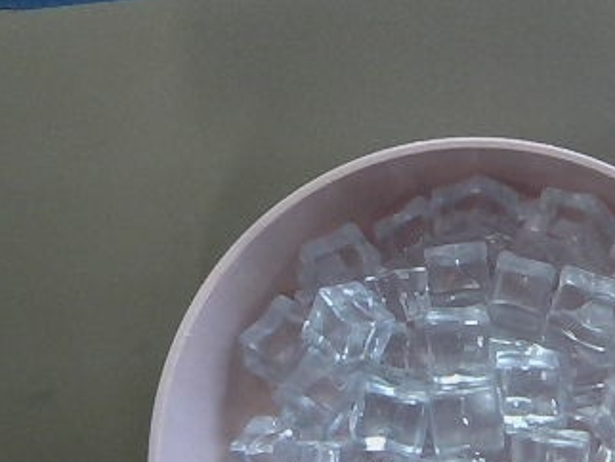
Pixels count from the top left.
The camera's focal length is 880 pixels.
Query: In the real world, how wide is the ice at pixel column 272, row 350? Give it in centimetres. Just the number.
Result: 2
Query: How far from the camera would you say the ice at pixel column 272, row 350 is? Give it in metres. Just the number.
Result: 0.32
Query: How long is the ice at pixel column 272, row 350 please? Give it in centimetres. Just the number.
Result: 3
